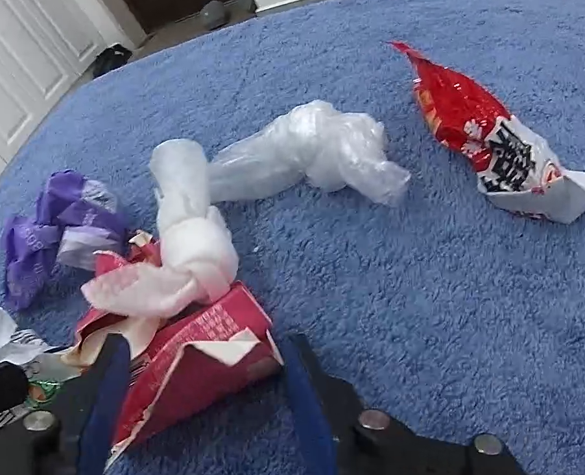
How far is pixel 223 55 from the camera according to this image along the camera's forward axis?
29.8 cm

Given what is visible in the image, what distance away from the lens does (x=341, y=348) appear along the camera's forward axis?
0.414 feet

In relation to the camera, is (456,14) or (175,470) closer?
(175,470)

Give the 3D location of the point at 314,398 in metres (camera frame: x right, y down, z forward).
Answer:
(0.006, 0.037, 0.086)

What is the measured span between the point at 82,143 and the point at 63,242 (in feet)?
0.57

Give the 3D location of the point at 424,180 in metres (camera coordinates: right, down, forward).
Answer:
(0.055, -0.023, 0.156)

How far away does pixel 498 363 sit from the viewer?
10.5cm

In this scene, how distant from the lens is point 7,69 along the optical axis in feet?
4.68

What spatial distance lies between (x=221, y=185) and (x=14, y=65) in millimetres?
2009

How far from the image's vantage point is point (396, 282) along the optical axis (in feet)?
0.44

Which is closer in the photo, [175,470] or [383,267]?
[175,470]

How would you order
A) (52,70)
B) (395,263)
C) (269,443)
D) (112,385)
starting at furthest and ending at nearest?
(52,70), (395,263), (269,443), (112,385)

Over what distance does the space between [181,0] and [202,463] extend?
97.65 inches

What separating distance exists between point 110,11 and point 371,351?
2479 millimetres

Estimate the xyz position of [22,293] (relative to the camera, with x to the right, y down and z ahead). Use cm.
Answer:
(-14.2, 3.1, 17.6)

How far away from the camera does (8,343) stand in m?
0.13

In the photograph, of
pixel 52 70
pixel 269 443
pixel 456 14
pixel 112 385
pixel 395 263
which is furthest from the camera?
pixel 52 70

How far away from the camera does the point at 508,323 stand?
4.37 inches

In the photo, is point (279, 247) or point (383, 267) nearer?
point (383, 267)

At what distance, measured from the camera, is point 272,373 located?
0.12 metres

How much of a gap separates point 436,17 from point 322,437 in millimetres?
261

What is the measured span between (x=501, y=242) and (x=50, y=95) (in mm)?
2168

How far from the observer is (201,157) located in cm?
17.2
